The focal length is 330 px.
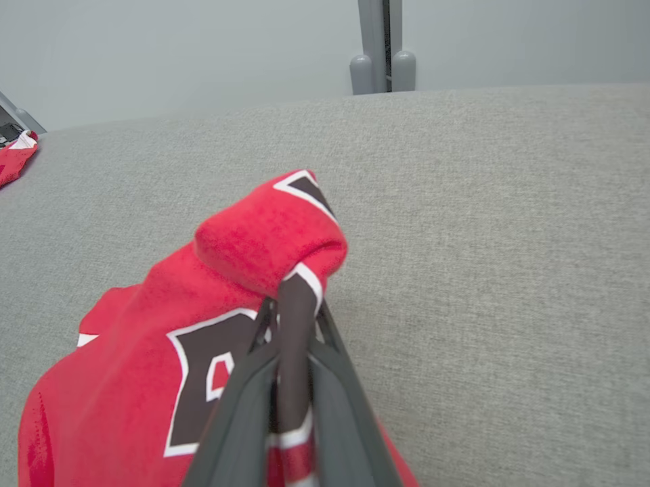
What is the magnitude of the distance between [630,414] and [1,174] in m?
0.598

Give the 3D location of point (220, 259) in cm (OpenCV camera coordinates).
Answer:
(-2.9, 0.4, 8.9)

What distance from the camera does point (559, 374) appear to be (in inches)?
6.05

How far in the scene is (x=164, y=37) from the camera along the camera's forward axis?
2.031 feet

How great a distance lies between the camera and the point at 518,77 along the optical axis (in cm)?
56.7

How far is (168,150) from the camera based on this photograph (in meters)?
0.327

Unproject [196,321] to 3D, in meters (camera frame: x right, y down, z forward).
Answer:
(-0.042, 0.025, 0.103)

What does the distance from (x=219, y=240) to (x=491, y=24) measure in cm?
59.1

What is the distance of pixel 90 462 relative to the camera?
10.1cm

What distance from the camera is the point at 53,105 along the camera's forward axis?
31.67 inches

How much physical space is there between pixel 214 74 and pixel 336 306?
0.646m

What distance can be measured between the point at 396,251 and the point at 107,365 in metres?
0.159

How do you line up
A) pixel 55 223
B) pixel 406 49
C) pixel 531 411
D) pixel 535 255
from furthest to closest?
pixel 406 49 → pixel 55 223 → pixel 535 255 → pixel 531 411

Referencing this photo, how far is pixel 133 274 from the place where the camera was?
229mm

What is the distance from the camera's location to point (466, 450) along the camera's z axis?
0.141 metres

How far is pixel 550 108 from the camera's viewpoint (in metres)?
0.264

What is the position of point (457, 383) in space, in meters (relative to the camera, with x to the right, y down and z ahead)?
(0.061, 0.065, 0.157)

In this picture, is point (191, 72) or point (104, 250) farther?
point (191, 72)

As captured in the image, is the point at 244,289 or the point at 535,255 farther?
the point at 535,255

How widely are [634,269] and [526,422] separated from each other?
0.098 meters

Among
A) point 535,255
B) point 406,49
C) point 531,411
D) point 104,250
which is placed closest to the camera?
point 531,411

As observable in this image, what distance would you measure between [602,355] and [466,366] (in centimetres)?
5.8

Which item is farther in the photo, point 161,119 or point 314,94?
point 314,94
